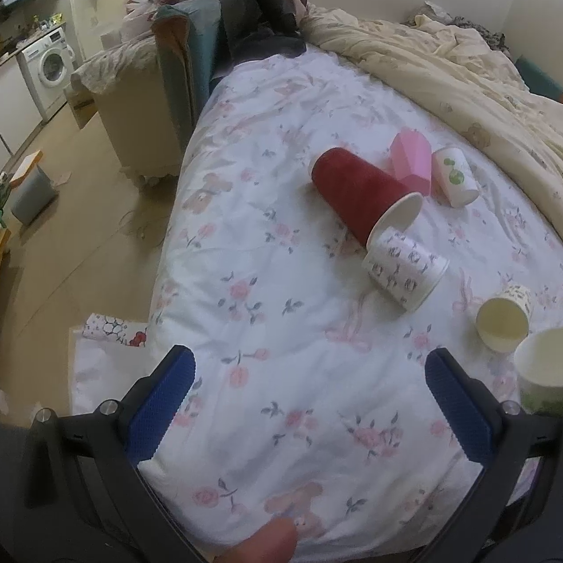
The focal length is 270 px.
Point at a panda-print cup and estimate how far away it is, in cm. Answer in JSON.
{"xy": [407, 269], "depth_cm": 24.3}
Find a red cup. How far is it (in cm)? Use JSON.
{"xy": [370, 201], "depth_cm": 26.5}
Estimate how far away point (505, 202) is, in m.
0.40
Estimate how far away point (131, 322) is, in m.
0.52
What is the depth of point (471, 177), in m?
0.35
